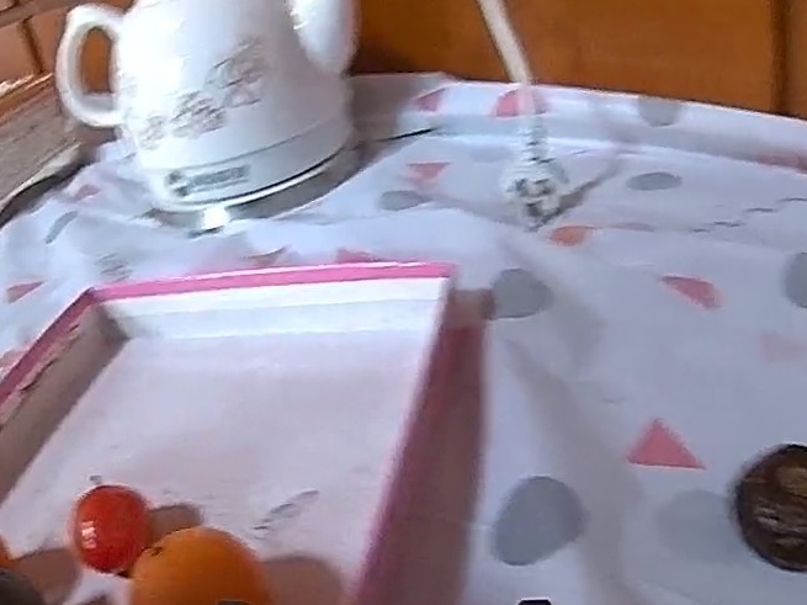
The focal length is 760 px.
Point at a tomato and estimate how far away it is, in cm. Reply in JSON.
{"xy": [106, 521], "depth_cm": 23.3}
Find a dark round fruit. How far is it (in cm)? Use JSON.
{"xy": [798, 504], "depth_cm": 19.6}
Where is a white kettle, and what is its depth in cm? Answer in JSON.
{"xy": [229, 99], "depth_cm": 41.0}
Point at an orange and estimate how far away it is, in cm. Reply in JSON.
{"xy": [182, 577], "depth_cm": 19.2}
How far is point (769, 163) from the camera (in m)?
0.39
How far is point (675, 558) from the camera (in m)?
0.21
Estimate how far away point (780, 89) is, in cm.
39.4
